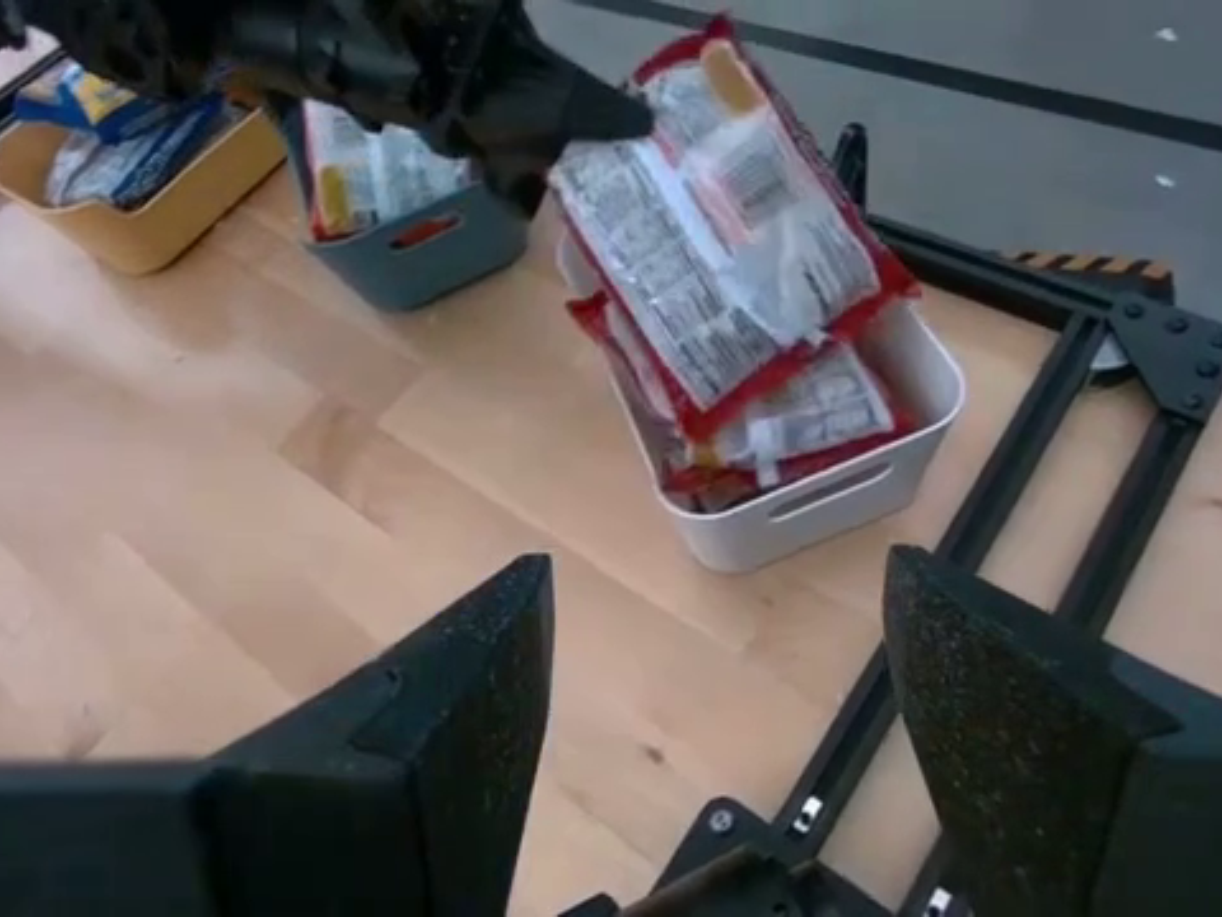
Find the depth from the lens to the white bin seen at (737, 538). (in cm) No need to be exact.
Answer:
38 centimetres
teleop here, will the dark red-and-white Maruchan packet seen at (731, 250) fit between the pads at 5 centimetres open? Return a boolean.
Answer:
false
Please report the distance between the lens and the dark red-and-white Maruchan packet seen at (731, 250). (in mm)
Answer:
334 millimetres
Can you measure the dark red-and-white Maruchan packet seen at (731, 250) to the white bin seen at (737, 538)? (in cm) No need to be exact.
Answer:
13 centimetres
